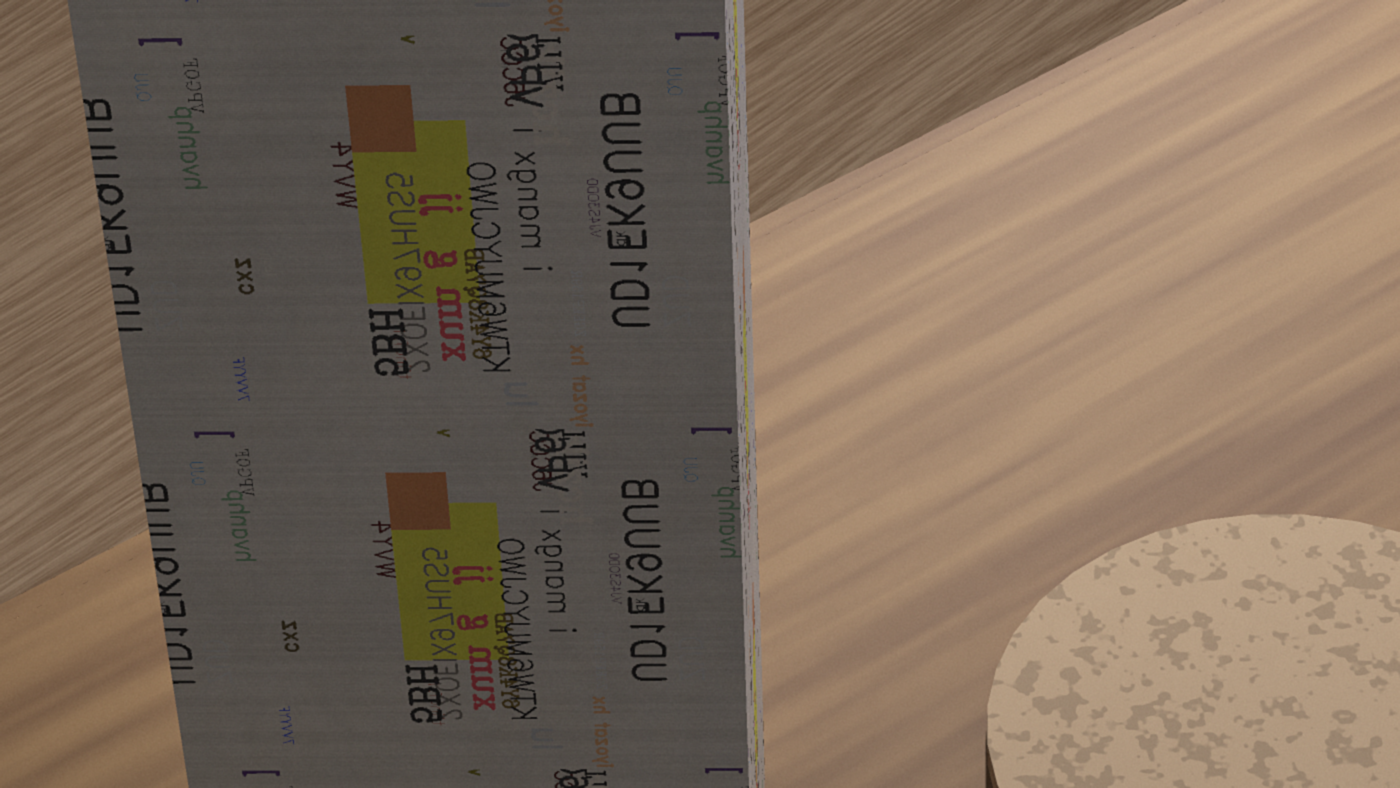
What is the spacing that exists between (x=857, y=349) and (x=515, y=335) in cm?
22.5

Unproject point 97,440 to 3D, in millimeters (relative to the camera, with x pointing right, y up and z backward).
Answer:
(-337, -26, -2531)

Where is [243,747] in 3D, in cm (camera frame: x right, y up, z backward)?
(-5.6, -4.3, -55.3)

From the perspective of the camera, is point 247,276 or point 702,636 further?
point 702,636

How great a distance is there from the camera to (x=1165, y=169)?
757 mm

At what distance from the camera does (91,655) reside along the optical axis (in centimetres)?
68.0

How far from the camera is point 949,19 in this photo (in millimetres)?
2792

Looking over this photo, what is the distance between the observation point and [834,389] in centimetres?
71.9

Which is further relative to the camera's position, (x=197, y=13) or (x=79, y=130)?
(x=79, y=130)

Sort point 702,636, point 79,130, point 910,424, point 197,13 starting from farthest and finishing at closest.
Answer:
point 79,130, point 910,424, point 702,636, point 197,13

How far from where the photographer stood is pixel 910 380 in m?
0.720

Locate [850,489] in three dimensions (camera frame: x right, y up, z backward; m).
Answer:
(0.023, -0.015, -0.702)

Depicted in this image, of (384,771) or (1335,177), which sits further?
(1335,177)

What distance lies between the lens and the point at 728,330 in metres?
0.505

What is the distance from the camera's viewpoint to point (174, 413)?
515mm

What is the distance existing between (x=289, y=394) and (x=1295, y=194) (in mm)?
281

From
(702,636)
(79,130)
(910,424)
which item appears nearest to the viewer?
(702,636)

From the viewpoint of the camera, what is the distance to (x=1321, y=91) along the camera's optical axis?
77.1cm

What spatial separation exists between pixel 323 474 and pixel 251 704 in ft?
0.131

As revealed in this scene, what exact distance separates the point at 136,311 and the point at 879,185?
0.269 meters

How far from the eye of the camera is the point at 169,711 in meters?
0.671

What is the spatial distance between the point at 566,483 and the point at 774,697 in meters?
0.154

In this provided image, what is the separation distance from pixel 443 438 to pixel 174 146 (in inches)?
2.00
